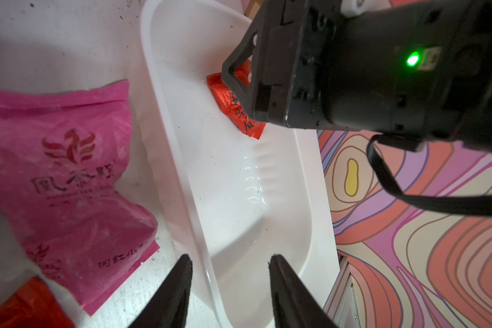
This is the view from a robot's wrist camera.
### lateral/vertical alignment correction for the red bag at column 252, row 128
2.8 centimetres right, 1.8 centimetres up

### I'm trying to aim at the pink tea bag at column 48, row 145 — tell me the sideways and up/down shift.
10.0 centimetres left, 5.0 centimetres up

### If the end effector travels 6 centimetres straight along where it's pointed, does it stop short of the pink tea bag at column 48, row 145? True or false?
False

